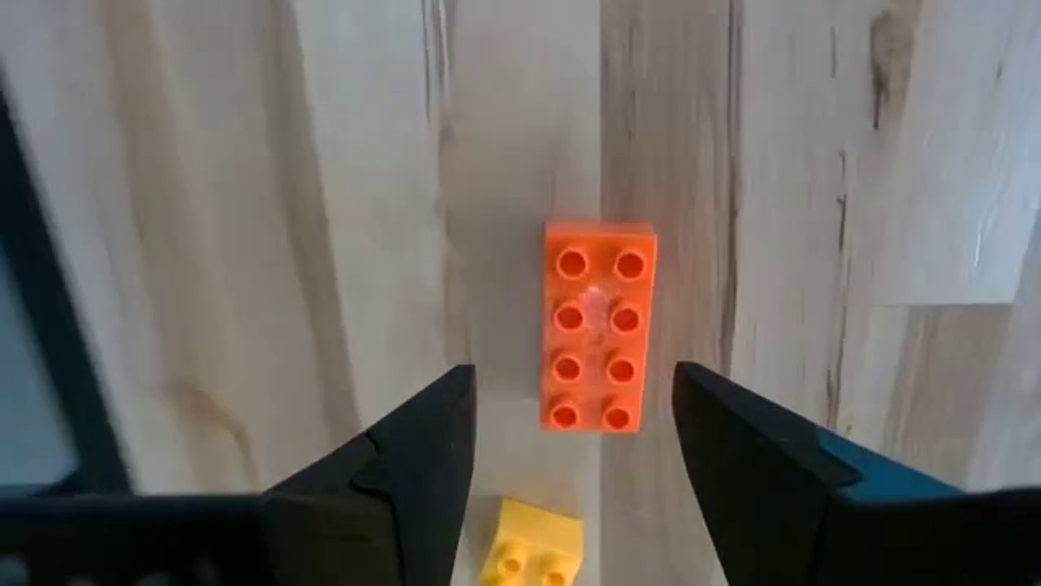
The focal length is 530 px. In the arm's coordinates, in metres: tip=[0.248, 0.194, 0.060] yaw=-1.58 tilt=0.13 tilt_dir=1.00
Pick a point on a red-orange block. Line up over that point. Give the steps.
Red-orange block: pixel (601, 326)
Going straight down, the gripper lands at: (583, 314)
Offset right in the image ≈ 0.005 m
Offset up in the image ≈ -0.004 m
Image right, in the arm's axes = (cos(yaw), sin(yaw)) = (cos(-1.58), sin(-1.58)) = (-0.009, -1.000)
Image up, in the arm's axes = (-sin(yaw), cos(yaw)) = (1.000, -0.009)
Move = offset right × image right + offset up × image up = 0.005 × (-0.009, -1.000) + (-0.004) × (1.000, -0.009) = (-0.004, -0.005) m
Target = tip + move = (0.248, 0.194) + (-0.004, -0.005) = (0.244, 0.189) m
Distance to move = √((-0.004)² + (-0.005)²) = 0.006 m
Already lined up (within 0.02 m)? 0.006 < 0.02, so yes
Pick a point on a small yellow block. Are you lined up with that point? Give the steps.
Small yellow block: pixel (529, 546)
Going straight down, the gripper lands at: (583, 314)
Offset right in the image ≈ -0.017 m
Offset up in the image ≈ -0.090 m
Image right, in the arm's axes = (cos(yaw), sin(yaw)) = (cos(-1.58), sin(-1.58)) = (-0.009, -1.000)
Image up, in the arm's axes = (-sin(yaw), cos(yaw)) = (1.000, -0.009)
Move = offset right × image right + offset up × image up = -0.017 × (-0.009, -1.000) + (-0.090) × (1.000, -0.009) = (-0.090, 0.018) m
Target = tip + move = (0.248, 0.194) + (-0.090, 0.018) = (0.158, 0.212) m
Distance to move = √((-0.090)² + 0.018²) = 0.092 m
Lined up (within 0.02 m)? 0.092 ≥ 0.02, so no
